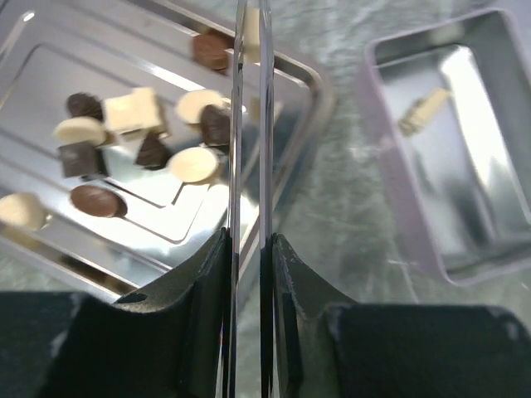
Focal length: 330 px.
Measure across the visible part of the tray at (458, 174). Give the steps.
Physical size ≈ 19.2 cm
Edge pixels: (426, 28), (501, 272)
Apparent size = √((501 - 426)² + (272 - 28)²) = 255 px
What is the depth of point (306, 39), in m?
0.293
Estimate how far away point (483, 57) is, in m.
0.279
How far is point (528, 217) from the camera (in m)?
0.276
